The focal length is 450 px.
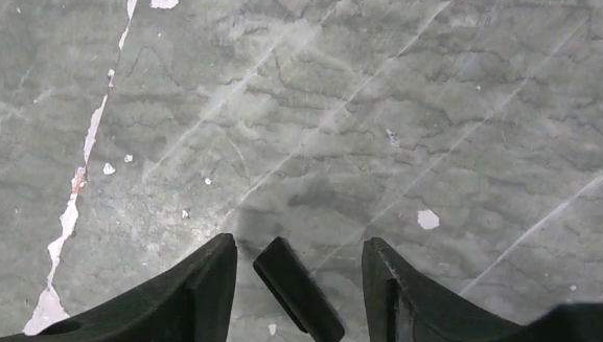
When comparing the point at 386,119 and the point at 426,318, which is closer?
the point at 426,318

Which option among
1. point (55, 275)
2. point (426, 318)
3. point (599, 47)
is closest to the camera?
point (426, 318)

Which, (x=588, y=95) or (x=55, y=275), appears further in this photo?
(x=55, y=275)

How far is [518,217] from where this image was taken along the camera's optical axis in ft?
0.482

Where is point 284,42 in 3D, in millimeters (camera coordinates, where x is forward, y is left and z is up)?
(146, 5, 41)

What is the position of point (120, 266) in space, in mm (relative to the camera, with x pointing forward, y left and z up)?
(166, 66, -35)

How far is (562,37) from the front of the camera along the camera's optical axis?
137 mm

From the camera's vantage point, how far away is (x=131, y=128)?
0.514 ft

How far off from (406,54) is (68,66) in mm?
112

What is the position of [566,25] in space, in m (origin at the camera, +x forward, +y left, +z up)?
(0.136, -0.081, 0.044)

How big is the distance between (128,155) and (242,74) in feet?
0.161

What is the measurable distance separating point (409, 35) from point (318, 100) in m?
0.035

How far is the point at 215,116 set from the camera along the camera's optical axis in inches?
6.01

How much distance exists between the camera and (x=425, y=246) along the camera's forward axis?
0.152 metres

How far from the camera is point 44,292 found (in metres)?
0.171

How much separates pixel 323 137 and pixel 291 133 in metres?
0.011

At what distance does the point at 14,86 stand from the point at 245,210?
3.53 inches

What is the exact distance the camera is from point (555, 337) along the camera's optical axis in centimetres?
3.5

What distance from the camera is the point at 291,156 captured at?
152 mm

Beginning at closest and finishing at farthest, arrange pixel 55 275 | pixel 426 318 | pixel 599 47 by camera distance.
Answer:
1. pixel 426 318
2. pixel 599 47
3. pixel 55 275

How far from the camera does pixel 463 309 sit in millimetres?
82

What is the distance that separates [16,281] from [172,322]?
0.119 meters

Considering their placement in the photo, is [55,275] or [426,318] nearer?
[426,318]
